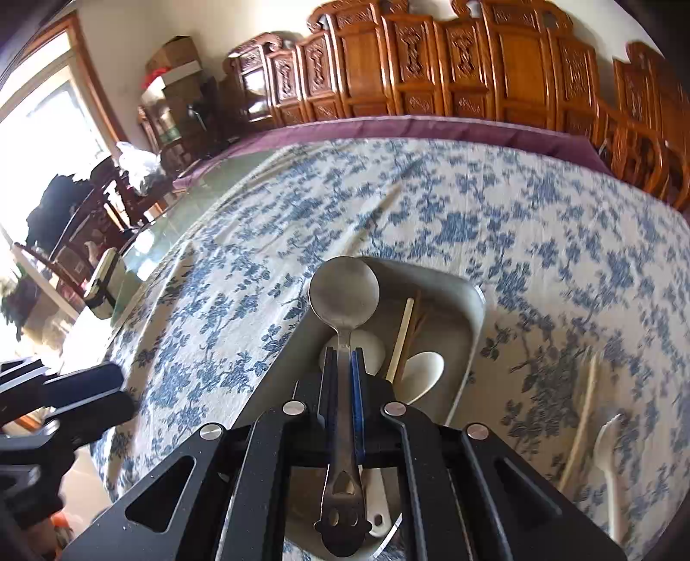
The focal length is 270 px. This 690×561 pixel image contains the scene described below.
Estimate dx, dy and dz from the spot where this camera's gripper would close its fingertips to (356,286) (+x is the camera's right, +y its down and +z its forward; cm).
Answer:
(0.6, -3.9, 1.9)

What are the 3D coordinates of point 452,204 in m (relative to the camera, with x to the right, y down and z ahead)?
(0.144, -0.115, 0.319)

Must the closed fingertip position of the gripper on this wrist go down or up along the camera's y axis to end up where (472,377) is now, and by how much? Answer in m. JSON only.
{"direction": "down", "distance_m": 0.032}

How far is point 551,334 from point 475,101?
1.053 metres

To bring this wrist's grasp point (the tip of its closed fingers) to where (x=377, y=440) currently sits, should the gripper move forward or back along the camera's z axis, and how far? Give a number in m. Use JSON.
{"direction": "back", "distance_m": 0.060}

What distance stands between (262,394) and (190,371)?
145mm

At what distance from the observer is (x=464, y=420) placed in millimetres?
167

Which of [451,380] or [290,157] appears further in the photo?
[290,157]

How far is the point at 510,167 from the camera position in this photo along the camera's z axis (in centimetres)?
35.2

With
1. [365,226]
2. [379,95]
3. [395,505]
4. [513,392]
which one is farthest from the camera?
[379,95]

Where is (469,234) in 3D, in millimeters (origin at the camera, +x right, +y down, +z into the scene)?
(146, -66, 279)

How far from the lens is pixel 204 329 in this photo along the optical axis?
28.9 cm

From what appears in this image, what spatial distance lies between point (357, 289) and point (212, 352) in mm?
203

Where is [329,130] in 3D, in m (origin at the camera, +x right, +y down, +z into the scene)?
(-0.059, -0.691, 0.993)

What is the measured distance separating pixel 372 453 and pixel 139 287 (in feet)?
1.727

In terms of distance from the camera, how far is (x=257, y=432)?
6.7cm

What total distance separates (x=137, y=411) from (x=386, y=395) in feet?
1.076

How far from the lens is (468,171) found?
1.197 ft

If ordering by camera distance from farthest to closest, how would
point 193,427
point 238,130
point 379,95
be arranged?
point 238,130
point 379,95
point 193,427

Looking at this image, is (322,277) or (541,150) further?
(541,150)

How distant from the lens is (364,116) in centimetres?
104.6

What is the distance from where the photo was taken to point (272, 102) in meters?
1.208

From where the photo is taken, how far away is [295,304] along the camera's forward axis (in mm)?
275

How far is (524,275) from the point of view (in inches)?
8.92

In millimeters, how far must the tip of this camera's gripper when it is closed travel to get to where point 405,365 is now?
75

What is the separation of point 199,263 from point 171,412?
24.4 centimetres
